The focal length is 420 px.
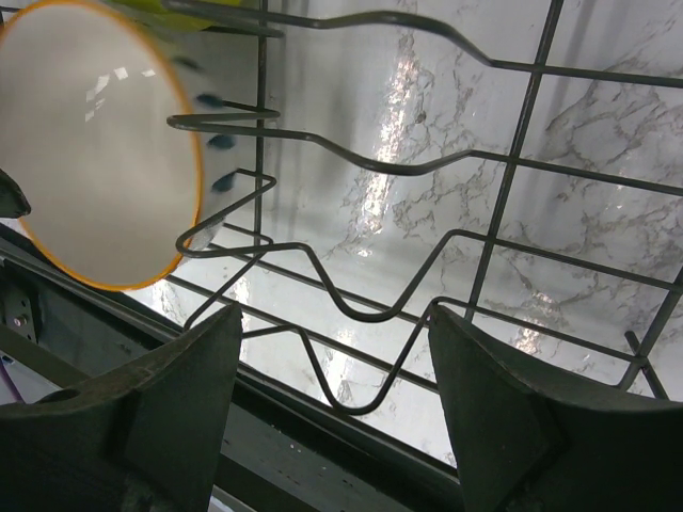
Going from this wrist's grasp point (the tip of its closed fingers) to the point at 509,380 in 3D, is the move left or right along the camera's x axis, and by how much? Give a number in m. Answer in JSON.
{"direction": "right", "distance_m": 0.035}

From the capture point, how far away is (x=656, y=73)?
0.136m

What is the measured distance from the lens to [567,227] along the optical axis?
16.4 centimetres

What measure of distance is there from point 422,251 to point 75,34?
0.169 meters

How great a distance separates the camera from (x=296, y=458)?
0.288 m

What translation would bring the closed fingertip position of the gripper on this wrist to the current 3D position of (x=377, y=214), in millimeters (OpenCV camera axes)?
(20, -41, 51)

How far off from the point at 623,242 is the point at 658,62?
62 millimetres

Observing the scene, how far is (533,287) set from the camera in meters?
0.178

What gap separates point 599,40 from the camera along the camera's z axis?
0.460ft

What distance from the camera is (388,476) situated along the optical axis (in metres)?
0.260

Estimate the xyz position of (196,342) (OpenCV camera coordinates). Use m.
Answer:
(-0.036, 0.022, 0.106)

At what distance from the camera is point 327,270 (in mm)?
225

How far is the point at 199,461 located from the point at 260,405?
201 millimetres

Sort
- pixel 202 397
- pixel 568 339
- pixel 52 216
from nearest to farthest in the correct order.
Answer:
pixel 202 397, pixel 568 339, pixel 52 216

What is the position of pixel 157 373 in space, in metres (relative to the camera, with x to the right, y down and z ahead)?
(-0.038, 0.024, 0.087)

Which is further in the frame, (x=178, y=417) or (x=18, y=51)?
(x=18, y=51)

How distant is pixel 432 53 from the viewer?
0.542ft

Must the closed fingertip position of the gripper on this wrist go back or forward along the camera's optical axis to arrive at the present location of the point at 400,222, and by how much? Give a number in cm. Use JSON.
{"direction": "forward", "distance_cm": 4.7}

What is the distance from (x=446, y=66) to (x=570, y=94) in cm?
4.7

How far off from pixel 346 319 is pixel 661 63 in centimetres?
16.9

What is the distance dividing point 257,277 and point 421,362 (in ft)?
0.347

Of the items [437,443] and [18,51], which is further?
[437,443]

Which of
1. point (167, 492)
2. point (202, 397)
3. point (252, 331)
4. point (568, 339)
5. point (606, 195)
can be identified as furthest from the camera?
point (252, 331)

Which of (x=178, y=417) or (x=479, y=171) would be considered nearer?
(x=178, y=417)

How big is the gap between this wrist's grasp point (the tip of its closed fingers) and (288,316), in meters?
0.105

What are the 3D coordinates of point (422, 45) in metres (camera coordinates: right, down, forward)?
(0.033, -0.085, 0.166)

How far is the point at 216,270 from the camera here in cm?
26.5
